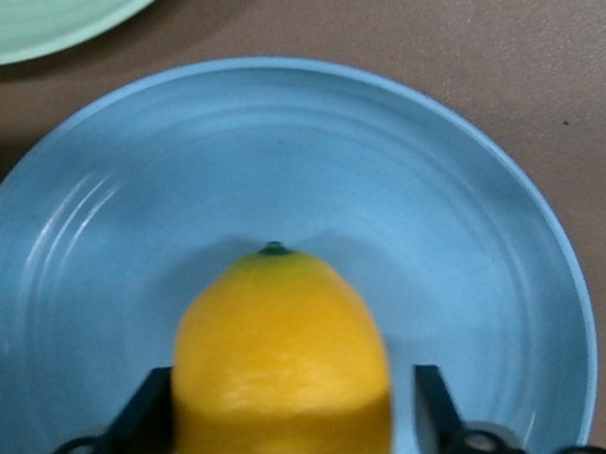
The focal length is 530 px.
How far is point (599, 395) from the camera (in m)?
0.187
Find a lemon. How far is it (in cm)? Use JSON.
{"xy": [283, 383], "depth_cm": 12.1}
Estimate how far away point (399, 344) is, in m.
0.171
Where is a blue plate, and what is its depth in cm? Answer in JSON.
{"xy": [204, 162], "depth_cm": 15.8}
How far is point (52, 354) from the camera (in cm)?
16.8
